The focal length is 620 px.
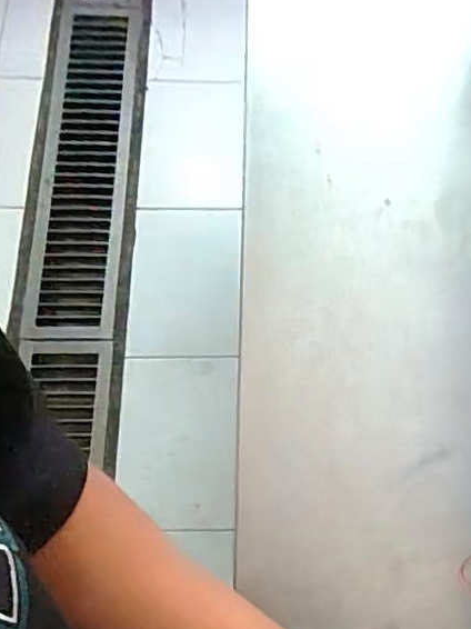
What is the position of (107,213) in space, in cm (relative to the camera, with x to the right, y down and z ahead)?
(-29.3, -22.1, 161.5)

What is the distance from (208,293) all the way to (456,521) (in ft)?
3.786

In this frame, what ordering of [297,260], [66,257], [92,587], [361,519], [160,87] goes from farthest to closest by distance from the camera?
1. [160,87]
2. [66,257]
3. [297,260]
4. [361,519]
5. [92,587]

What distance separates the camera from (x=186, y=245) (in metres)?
1.606

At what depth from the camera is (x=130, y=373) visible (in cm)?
142.3

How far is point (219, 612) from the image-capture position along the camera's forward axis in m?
0.316

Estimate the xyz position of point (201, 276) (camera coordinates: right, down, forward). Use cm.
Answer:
(-7.6, -8.2, 158.4)

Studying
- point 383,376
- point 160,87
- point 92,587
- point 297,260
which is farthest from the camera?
point 160,87

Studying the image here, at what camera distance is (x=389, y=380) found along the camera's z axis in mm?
512

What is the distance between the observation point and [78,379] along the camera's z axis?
4.705 feet

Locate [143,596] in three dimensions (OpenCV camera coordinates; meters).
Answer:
(-0.049, 0.147, 0.314)

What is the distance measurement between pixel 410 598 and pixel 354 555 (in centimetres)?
5.4

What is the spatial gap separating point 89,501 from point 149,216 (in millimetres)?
1322

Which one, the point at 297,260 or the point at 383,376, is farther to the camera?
the point at 297,260

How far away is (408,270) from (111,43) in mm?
1388

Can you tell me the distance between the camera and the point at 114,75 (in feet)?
5.655

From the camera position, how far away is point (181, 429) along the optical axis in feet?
4.436

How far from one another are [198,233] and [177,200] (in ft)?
0.294

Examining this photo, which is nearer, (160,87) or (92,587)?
(92,587)

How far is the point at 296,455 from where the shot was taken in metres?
0.490

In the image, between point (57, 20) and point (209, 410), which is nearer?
point (209, 410)

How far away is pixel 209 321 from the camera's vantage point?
1.528m

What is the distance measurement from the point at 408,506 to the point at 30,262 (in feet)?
4.066
